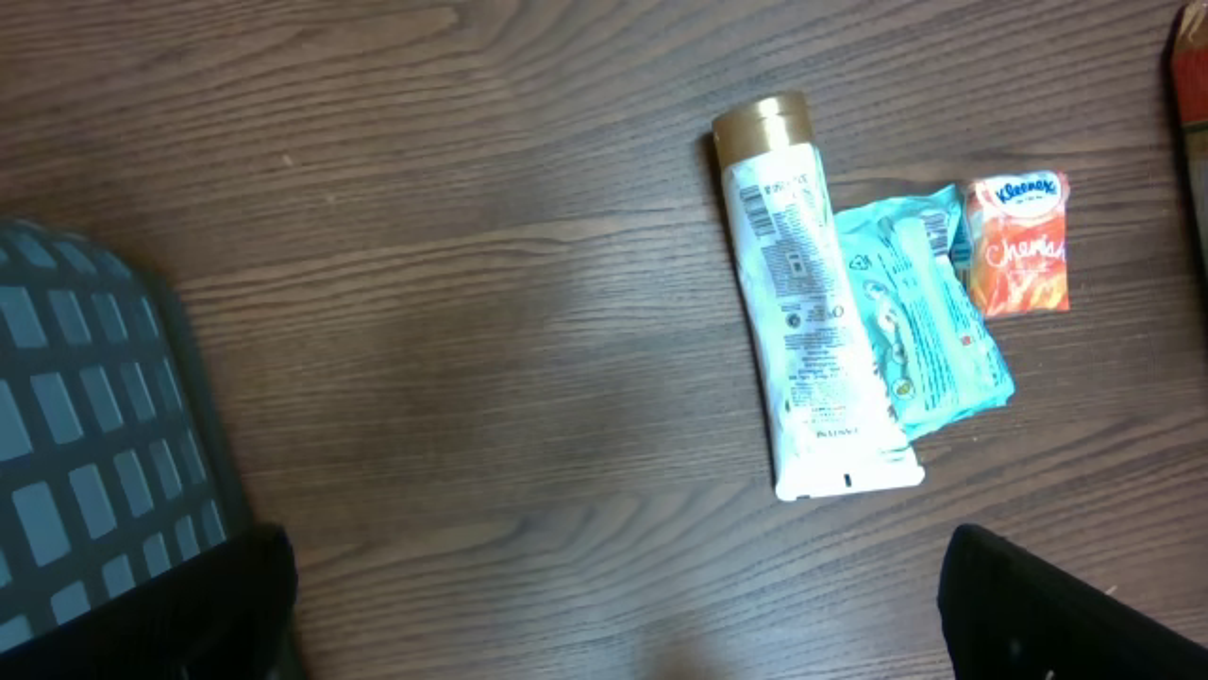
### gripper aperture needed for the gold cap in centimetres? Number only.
2.4

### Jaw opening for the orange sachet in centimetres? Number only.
4.5

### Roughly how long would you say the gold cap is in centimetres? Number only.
4.5

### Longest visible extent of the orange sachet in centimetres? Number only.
7.0

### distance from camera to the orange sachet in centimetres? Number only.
31.4

